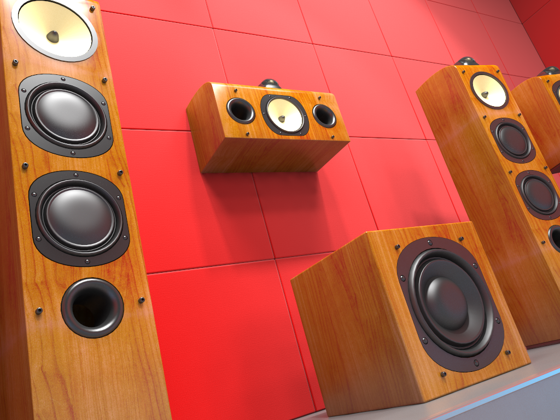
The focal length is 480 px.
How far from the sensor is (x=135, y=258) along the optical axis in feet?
2.86

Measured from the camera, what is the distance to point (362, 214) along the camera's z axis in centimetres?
193

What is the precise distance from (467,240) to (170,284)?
838mm

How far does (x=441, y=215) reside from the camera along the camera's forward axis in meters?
2.15

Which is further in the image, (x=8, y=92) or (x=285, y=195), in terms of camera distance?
(x=285, y=195)

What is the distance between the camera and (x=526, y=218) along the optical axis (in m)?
1.54

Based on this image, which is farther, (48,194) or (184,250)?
(184,250)

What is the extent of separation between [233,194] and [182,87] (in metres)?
0.45

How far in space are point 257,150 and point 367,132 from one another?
0.73m

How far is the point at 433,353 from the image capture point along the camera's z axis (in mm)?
997

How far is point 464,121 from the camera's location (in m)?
1.73

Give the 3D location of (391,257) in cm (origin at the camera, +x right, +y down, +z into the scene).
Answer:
(24, 10, 106)

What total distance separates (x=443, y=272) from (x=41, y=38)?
3.28 feet

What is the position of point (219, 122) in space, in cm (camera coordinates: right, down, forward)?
(-19, -27, 150)

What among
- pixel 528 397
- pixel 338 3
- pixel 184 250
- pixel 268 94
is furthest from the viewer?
pixel 338 3

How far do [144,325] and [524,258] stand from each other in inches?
49.7

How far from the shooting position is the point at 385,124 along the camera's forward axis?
224cm

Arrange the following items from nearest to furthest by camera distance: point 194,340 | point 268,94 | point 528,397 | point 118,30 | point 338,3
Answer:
point 528,397 < point 194,340 < point 268,94 < point 118,30 < point 338,3

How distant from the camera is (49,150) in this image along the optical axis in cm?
86

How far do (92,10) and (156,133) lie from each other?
24.1 inches

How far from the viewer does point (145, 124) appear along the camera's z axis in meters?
1.64

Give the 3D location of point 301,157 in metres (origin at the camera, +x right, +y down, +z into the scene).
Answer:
(0.08, -0.19, 1.75)

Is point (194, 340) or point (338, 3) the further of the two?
point (338, 3)
